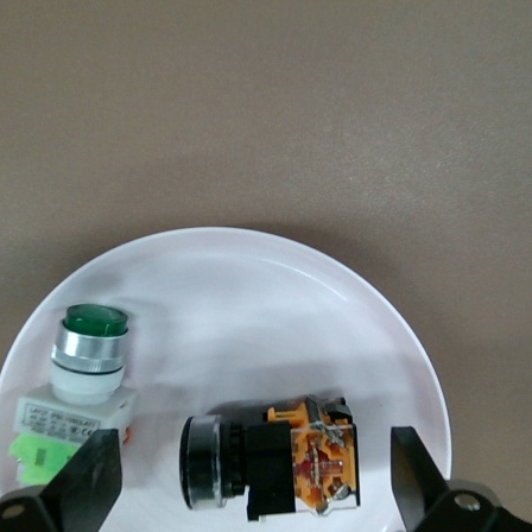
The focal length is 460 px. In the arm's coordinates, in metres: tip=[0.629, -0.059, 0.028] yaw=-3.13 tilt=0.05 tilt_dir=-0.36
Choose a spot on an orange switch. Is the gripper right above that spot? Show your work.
Orange switch: pixel (280, 457)
Where the gripper would land: (263, 396)
Error right in the picture ~ 0.008 m
Error up in the picture ~ -0.014 m
Picture right, in the arm's axes = (cos(yaw), sin(yaw)) = (cos(-3.13), sin(-3.13)) = (-1.000, -0.012)
Picture up, in the arm's axes = (-sin(yaw), cos(yaw)) = (0.012, -1.000)
Move = error right * picture right + error up * picture up = 0.008 * (-1.000, -0.012) + (-0.014) * (0.012, -1.000) = (-0.008, 0.014) m
New position = tip + move = (0.629, -0.059) + (-0.008, 0.014) = (0.621, -0.045) m
Length of the move = sqrt((-0.008)**2 + 0.014**2) = 0.016 m
Lined up (within 0.02 m)? 0.016 < 0.02, so yes
